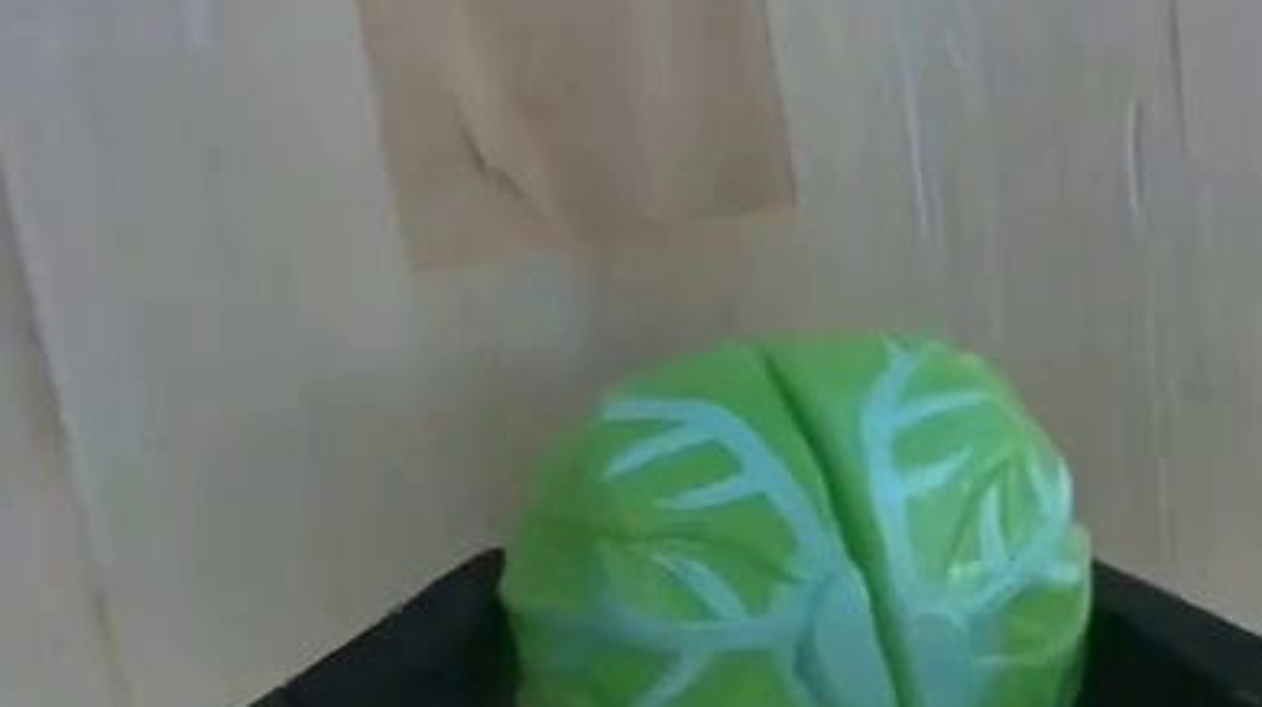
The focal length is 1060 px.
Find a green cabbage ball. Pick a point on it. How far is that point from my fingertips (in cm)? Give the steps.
Where the fingertips would meet: pixel (812, 601), depth ≈ 10.9 cm
Green cabbage ball: pixel (796, 565), depth ≈ 7.8 cm
Forward = object depth - fingertip depth = 7.8 - 10.9 = -3.1 cm
Right of the fingertips ≈ -0.4 cm
Down from the fingertips ≈ -0.8 cm
Straight-line distance = sqrt(forward^2 + right^2 + down^2) = sqrt((-3.1)^2 + (-0.4)^2 + (-0.8)^2) = 3.2 cm
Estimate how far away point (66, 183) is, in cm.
11.8
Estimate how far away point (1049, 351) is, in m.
0.114
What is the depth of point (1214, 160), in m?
0.111
